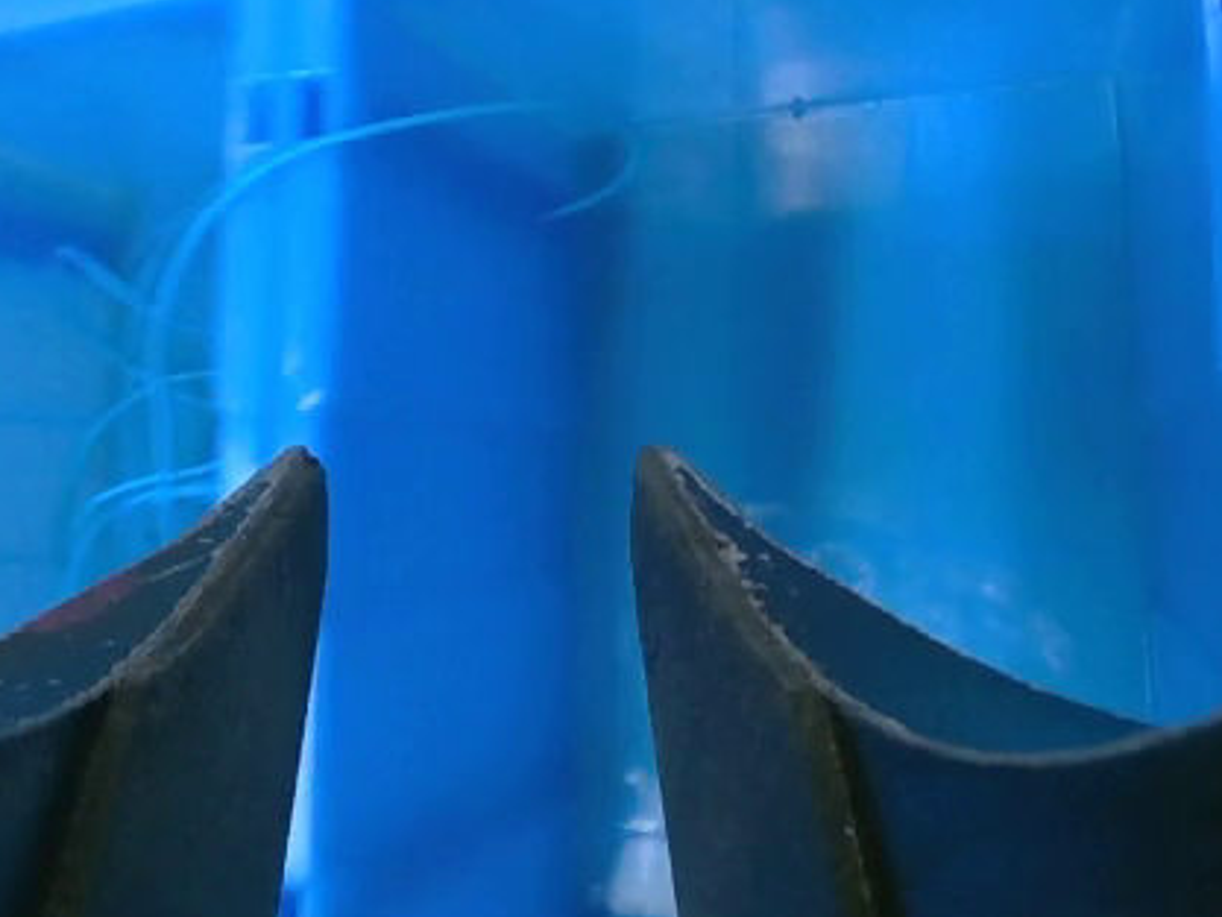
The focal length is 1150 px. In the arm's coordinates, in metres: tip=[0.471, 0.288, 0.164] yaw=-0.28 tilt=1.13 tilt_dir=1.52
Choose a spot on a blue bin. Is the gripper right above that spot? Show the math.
Blue bin: pixel (842, 150)
Spot straight below the gripper: (731, 508)
Offset right in the picture ≈ 0.031 m
Offset up in the picture ≈ 0.083 m
Picture right, in the arm's axes = (cos(yaw), sin(yaw)) = (cos(-0.28), sin(-0.28)) = (0.961, -0.276)
Picture up, in the arm's axes = (-sin(yaw), cos(yaw)) = (0.276, 0.961)
Move = offset right × picture right + offset up × picture up = 0.031 × (0.961, -0.276) + 0.083 × (0.276, 0.961) = (0.053, 0.071) m
Goal = tip + move = (0.471, 0.288) + (0.053, 0.071) = (0.524, 0.359) m
Length of the move = √(0.053² + 0.071²) = 0.089 m
Lined up (within 0.02 m)? 0.089 ≥ 0.02, so no
